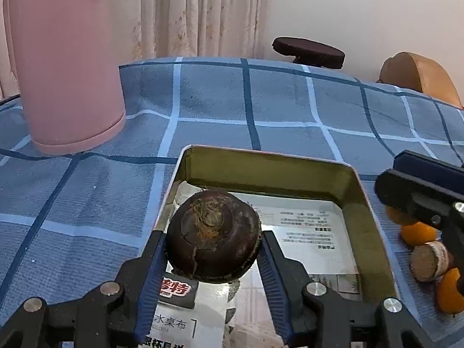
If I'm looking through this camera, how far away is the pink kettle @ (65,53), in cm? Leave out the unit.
22.5
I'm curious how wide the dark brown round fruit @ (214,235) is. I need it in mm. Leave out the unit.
39
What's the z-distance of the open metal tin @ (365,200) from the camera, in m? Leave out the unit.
0.174
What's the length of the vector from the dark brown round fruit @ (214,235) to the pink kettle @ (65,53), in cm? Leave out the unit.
24.2
